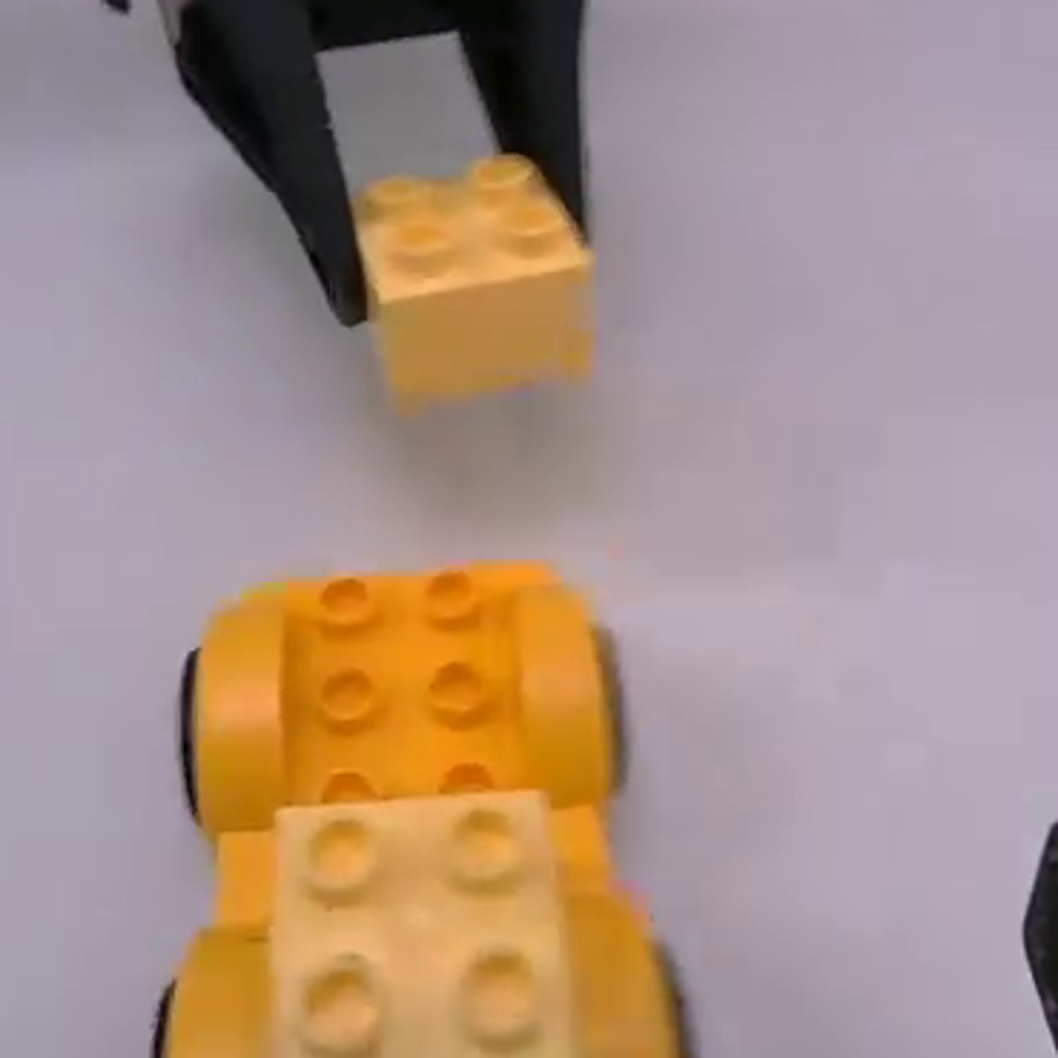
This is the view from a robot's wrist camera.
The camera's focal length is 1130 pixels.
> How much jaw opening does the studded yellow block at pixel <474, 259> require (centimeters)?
I'd say 3.2 centimeters.
